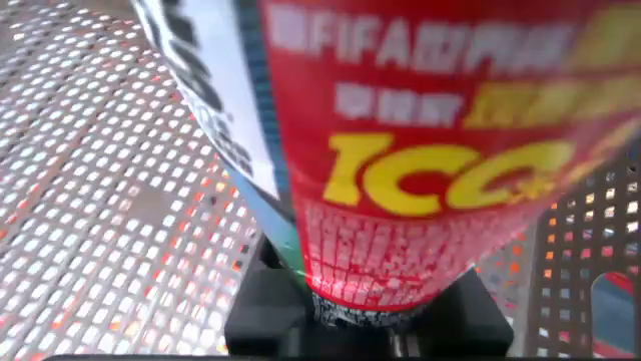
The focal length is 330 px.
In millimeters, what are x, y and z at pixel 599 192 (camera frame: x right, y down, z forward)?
(149, 5, 179)

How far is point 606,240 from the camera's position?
0.546 ft

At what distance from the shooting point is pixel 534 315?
185 mm

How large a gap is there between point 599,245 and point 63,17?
0.392 metres

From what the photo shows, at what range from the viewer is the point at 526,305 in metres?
0.191

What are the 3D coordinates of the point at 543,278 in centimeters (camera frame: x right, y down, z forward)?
(12.6, 5.5, 18.9)

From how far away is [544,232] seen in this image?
0.200m

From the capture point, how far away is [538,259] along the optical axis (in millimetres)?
196

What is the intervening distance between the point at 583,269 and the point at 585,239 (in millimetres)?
16

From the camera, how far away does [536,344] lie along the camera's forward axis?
0.177 meters

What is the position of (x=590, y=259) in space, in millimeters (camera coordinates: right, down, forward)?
(138, 40, 170)

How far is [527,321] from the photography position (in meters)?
0.187

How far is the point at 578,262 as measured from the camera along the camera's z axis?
0.175 meters

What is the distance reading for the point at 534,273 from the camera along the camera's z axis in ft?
0.638
